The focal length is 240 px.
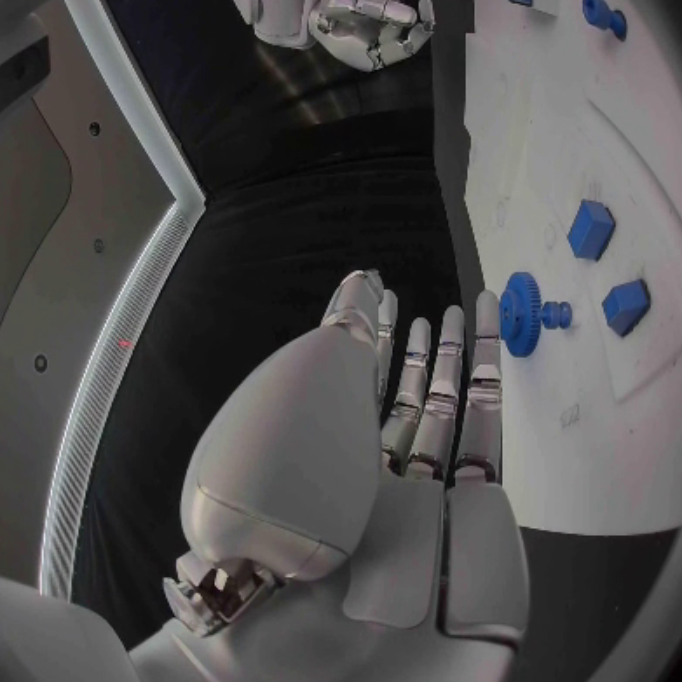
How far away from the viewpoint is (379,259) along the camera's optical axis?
0.742 meters

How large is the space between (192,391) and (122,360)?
0.633m

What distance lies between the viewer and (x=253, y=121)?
945mm

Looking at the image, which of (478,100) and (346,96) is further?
(346,96)

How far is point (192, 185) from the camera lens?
1.245 m

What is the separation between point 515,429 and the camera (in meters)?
0.182

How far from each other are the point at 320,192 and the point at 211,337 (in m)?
0.684

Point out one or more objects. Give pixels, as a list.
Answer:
- white board (524, 128)

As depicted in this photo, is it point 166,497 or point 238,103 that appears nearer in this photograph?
point 166,497

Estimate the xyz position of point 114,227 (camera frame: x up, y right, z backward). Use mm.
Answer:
(463, -1186, -812)

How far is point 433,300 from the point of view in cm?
63.5

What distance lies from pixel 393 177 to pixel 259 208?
26.52 inches

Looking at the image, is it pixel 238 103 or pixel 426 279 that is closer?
pixel 426 279

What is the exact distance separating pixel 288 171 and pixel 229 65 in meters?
0.565

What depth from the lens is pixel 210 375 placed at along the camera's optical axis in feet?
2.523

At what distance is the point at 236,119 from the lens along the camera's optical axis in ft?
3.090

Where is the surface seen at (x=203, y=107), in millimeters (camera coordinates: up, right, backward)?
(1019, -731, -883)

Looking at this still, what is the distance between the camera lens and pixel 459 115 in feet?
0.877
